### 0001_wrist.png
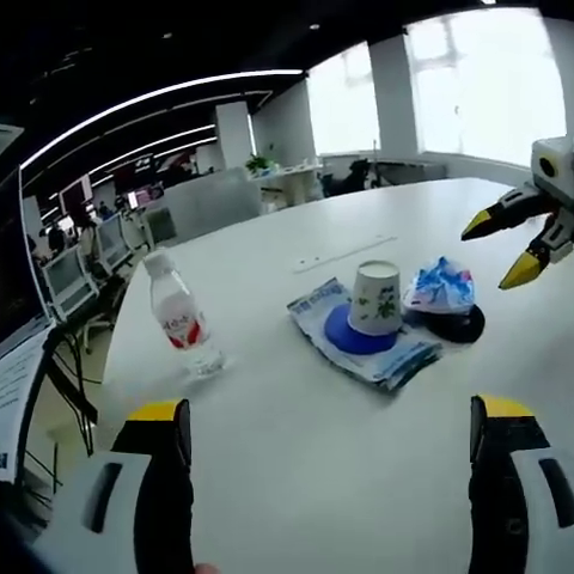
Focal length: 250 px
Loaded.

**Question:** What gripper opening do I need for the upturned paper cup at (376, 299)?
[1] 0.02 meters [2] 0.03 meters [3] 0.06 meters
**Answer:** [3]

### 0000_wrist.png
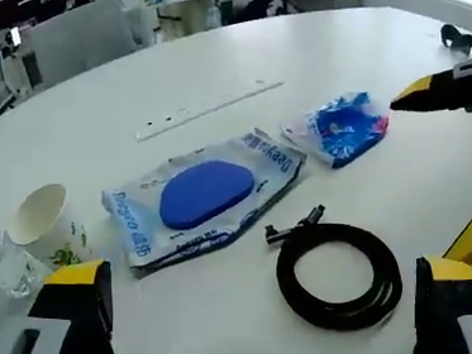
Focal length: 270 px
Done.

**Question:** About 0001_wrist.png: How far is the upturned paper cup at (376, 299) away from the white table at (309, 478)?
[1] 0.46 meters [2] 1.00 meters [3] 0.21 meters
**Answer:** [3]

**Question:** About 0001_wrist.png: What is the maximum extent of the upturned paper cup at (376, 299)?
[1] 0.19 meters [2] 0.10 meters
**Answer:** [2]

